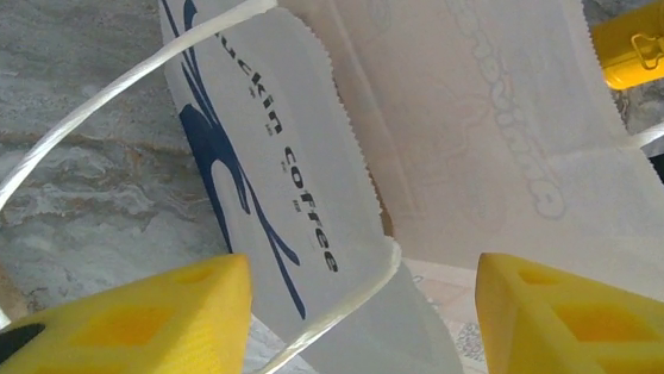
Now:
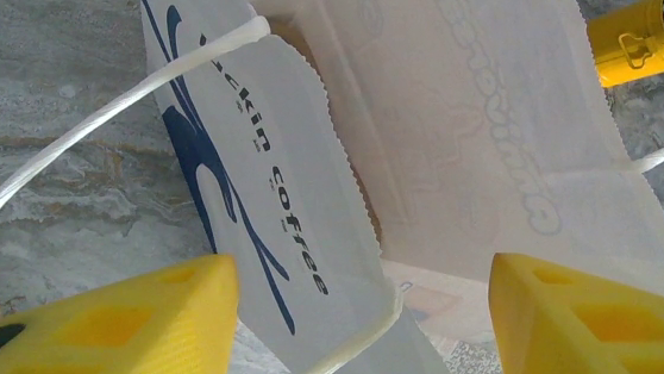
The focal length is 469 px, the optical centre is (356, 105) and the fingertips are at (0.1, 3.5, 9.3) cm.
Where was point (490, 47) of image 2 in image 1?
[493, 34]
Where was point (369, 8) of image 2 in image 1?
[377, 4]
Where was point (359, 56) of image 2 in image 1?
[369, 52]
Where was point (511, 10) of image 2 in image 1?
out of view
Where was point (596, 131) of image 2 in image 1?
[596, 110]
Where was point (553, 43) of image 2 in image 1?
[551, 25]
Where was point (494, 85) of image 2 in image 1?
[498, 71]
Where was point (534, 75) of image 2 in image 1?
[535, 59]
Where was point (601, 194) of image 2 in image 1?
[602, 173]
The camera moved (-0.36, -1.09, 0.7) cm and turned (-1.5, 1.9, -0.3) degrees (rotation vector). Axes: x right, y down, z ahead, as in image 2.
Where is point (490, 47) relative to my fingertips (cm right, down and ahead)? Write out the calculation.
Match in image 1: (493, 34)
Lens distortion: small
With the camera's turn undone = (493, 34) rotated by (1.5, -1.9, 0.3) degrees = (477, 23)
Shift in y = 23 - 47 = -24 px
Pixels from centre = 23 - 105 = -82 px
Depth = (focal length · move down - pixels from centre · move ahead) / shift = (469 · (-1.09) - (-82) · 0.7) / (-24) = (-511.21 - (-57.4)) / (-24) = -453.81 / (-24) = 18.9 cm
Right of the camera = (x - centre x) · depth / focal length = (490 - 356) · 18.9 / 469 = 5.4 cm
Down from the camera = (y - centre y) · depth / focal length = (47 - 105) · 18.9 / 469 = -2.3 cm
Offset = (right, down, depth) - fingertips = (5.4, -2.3, 18.9) - (0.1, 3.5, 9.3) = (5.3, -5.8, 9.6) cm
Would closing now pinch that exact spot? no
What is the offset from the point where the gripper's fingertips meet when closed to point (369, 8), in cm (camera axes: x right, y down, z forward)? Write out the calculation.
Match in image 1: (377, 4)
Lens distortion: small
With the camera's turn undone = (377, 4) rotated by (1.5, -1.9, 0.3) degrees = (362, -9)
Shift in y = -9 - 8 = -17 px
Pixels from centre = -9 - 105 = -114 px
Depth = (focal length · move down - pixels from centre · move ahead) / shift = (469 · (-1.09) - (-114) · 0.7) / (-17) = (-511.21 - (-79.8)) / (-17) = -431.41 / (-17) = 25.4 cm
Right of the camera = (x - centre x) · depth / focal length = (369 - 356) · 25.4 / 469 = 0.7 cm
Down from the camera = (y - centre y) · depth / focal length = (8 - 105) · 25.4 / 469 = -5.3 cm
Offset = (right, down, depth) - fingertips = (0.7, -5.3, 25.4) - (0.1, 3.5, 9.3) = (0.6, -8.8, 16.1) cm
Would closing now pinch that exact spot? no
